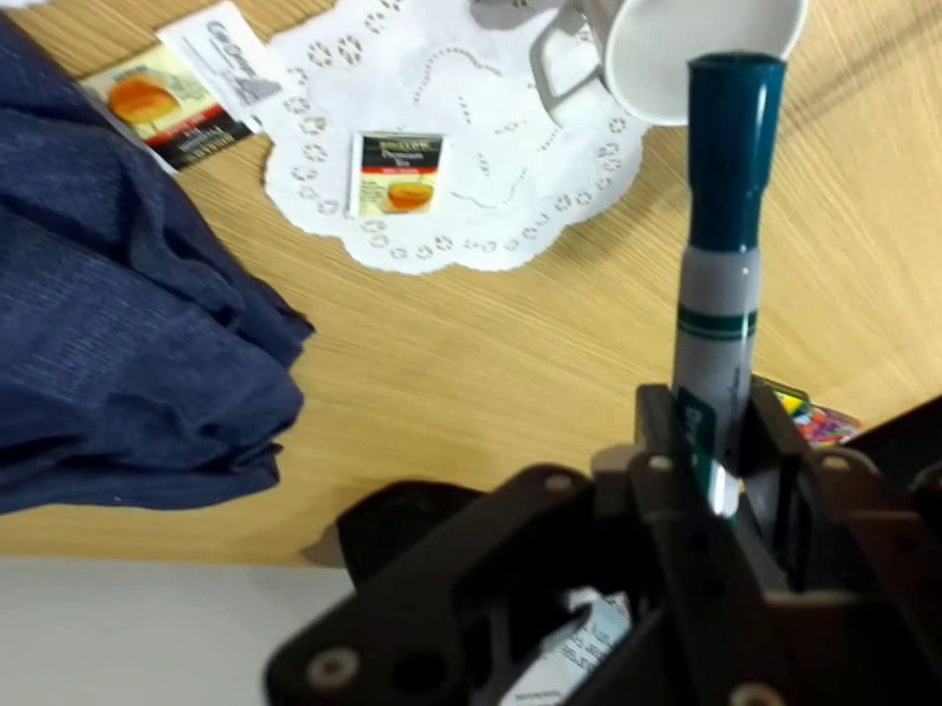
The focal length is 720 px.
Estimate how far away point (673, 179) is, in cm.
53.7
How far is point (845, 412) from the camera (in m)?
1.125
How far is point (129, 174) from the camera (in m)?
0.377
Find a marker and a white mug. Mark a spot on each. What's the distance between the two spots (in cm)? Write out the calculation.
Marker: at (735, 79), depth ~ 12.6 cm
White mug: at (652, 32), depth ~ 37.2 cm
Offset in the image plane ~ 11.9 cm
Depth offset = 37.2 - 12.6 = 24.6 cm
Straight-line distance = sqrt(offset in the image plane**2 + depth offset**2) = sqrt(11.9**2 + 24.6**2) = 27.3 cm
